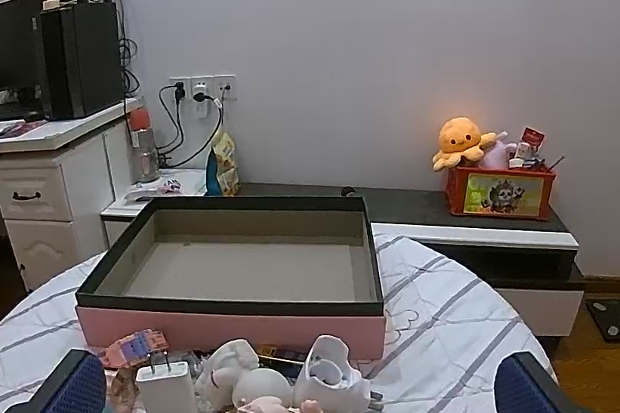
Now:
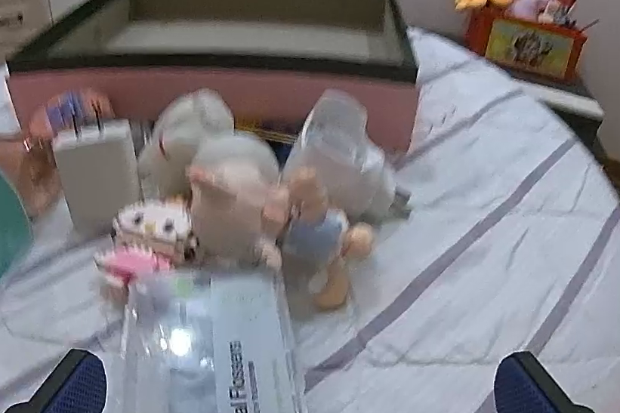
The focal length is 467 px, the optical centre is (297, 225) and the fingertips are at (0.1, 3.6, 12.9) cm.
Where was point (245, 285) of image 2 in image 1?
out of view
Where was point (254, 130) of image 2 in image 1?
[272, 356]
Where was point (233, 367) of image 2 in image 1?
out of view
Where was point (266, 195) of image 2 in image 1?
out of view
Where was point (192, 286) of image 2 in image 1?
out of view
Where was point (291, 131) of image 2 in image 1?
[298, 357]
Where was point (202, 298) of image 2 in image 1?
out of view
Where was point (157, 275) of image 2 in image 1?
out of view
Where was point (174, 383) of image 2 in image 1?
out of view
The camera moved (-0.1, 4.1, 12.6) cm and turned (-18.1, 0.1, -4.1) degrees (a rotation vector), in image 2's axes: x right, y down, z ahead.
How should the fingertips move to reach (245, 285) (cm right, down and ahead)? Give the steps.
In image 1: out of view, so can't triangulate
Estimated depth ≈ 17.0 cm
Right of the camera = (x - centre x) · depth / focal length = (245 - 297) · 17.0 / 467 = -1.9 cm
Down from the camera = (y - centre y) · depth / focal length = (285 - 225) · 17.0 / 467 = 2.2 cm
From the fingertips = (right, down, depth) - fingertips = (-1.9, 2.2, 17.0) - (0.1, 3.6, 12.9) = (-2.0, -1.4, 4.1) cm
Is that point where the fingertips would close? no
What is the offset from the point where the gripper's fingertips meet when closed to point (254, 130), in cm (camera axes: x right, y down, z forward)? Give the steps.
In image 1: (272, 356)
Lens distortion: too large to triangulate
Estimated depth ≈ 27.6 cm
Right of the camera = (x - centre x) · depth / focal length = (254 - 297) · 27.6 / 467 = -2.5 cm
Down from the camera = (y - centre y) · depth / focal length = (130 - 225) · 27.6 / 467 = -5.6 cm
From the fingertips = (right, down, depth) - fingertips = (-2.5, -5.6, 27.6) - (0.1, 3.6, 12.9) = (-2.6, -9.2, 14.7) cm
Is that point where the fingertips would close? no
